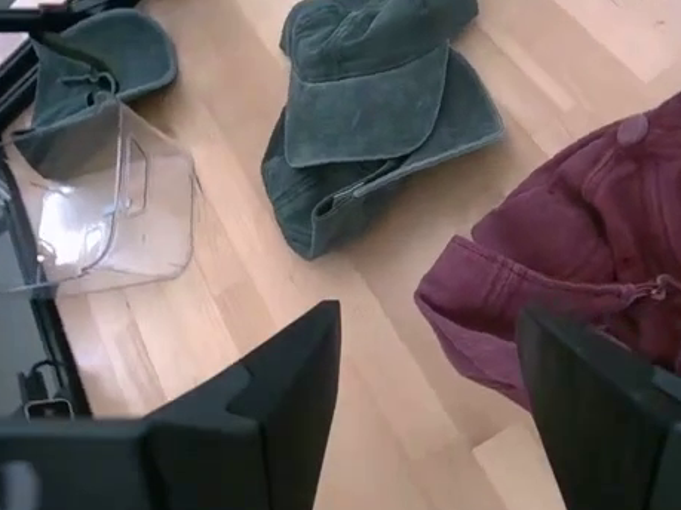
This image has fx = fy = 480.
**Question:** Would you say the surface at (517, 442) sits under 20cm away from the camera?
**Answer:** no

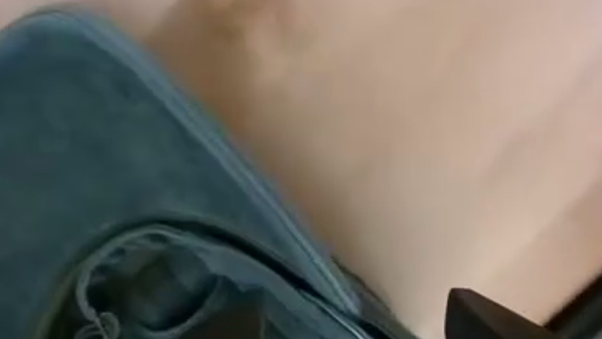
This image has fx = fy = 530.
**Question:** Would you say the surface at (0, 213) sits under 40cm away from the camera?
**Answer:** yes

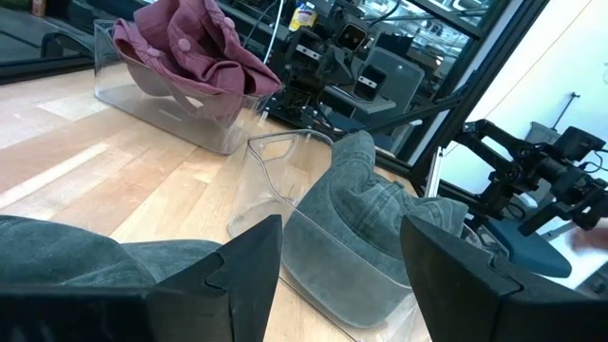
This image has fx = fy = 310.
**Question:** Would you say the surface at (356, 160) sits under 30cm away from the camera?
**Answer:** no

